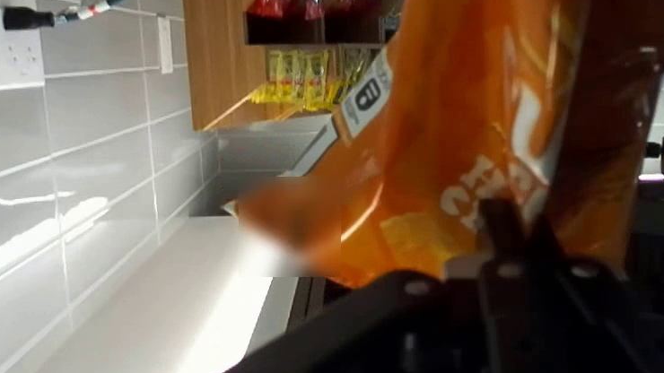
- Does point column 513, row 24 fall at a range of less than 7 centimetres from the camera? (Y/N)
- N
- please estimate depth for point column 123, row 112
Give it in cm.
- 114.4 centimetres
- How far apart are point column 123, row 112 and point column 126, row 121 in real space, point to point, in cm?
- 1.7 centimetres
- distance from camera to point column 565, row 236, in cm?
- 14.9 centimetres
- Tell me the distance from the camera to point column 1, row 359. Give it in cm.
- 75.9 centimetres
